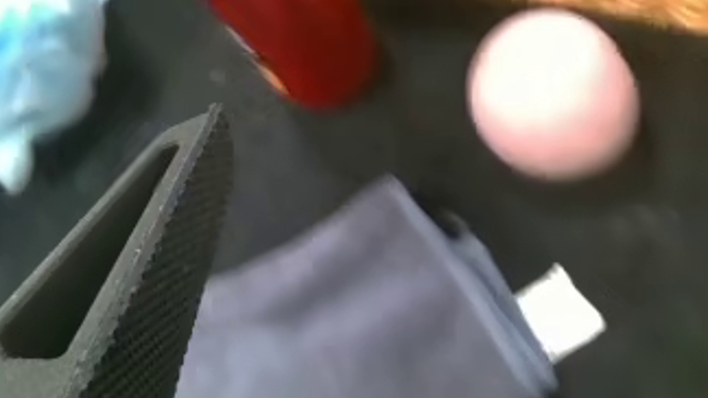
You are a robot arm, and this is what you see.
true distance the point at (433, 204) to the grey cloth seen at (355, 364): 8 cm.
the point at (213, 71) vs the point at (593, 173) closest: The point at (593, 173).
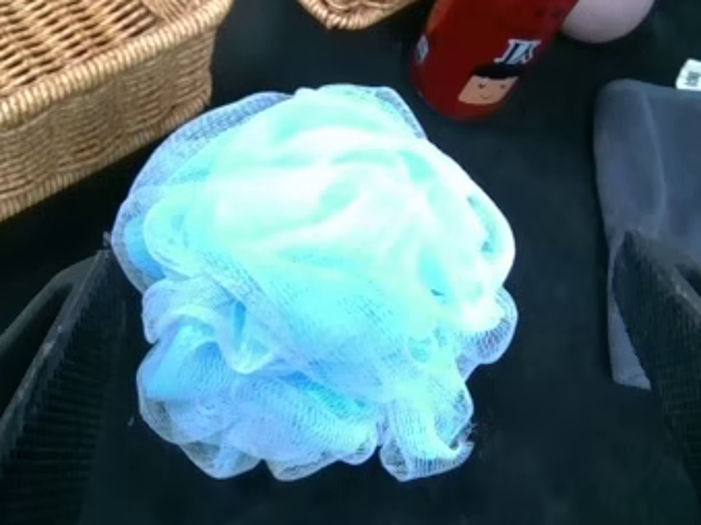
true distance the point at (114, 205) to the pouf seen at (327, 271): 14 cm.
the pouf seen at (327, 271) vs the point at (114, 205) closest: The pouf seen at (327, 271).
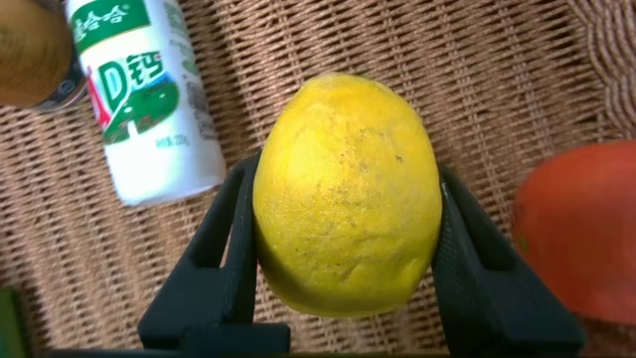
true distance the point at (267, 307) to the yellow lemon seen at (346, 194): 12 cm.
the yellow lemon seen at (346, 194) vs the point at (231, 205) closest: The yellow lemon seen at (346, 194).
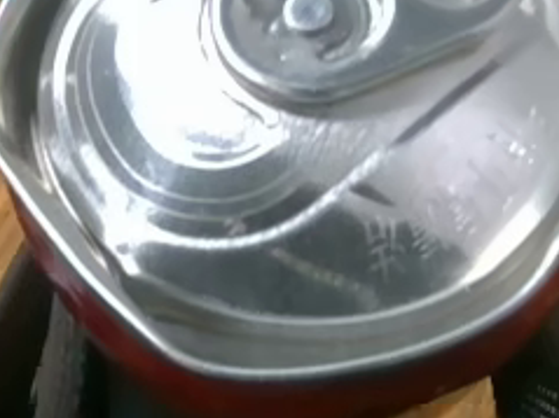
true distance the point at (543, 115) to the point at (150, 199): 4 cm.
